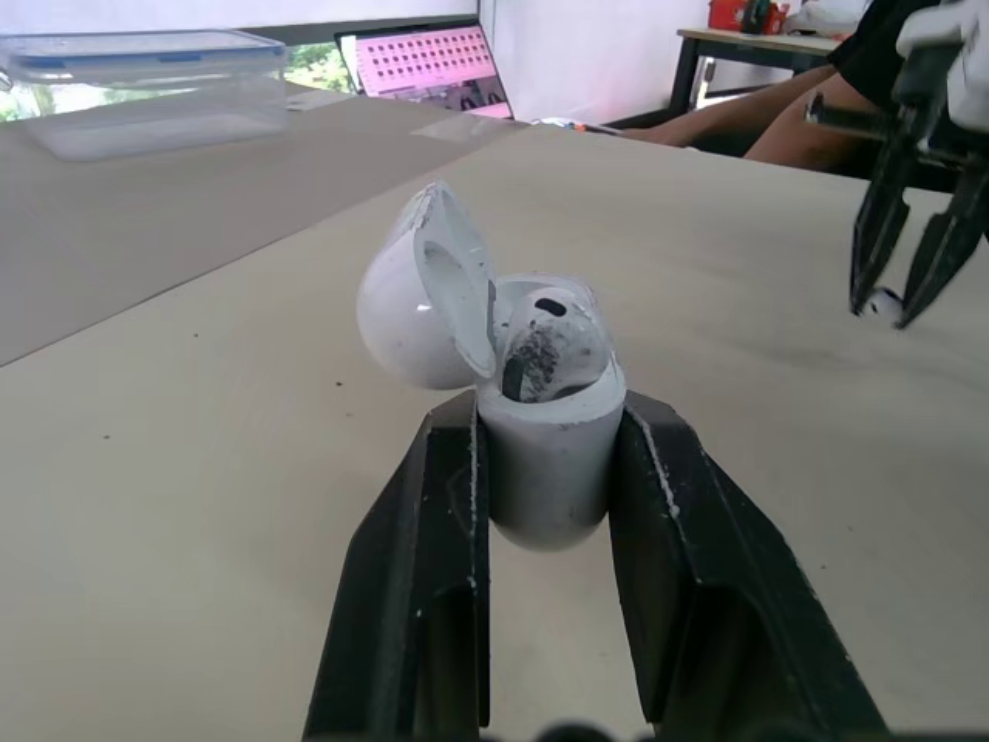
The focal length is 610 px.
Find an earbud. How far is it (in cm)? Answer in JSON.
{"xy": [558, 348], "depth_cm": 8.0}
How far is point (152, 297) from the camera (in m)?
0.281
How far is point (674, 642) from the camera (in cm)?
6.4
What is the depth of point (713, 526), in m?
0.065
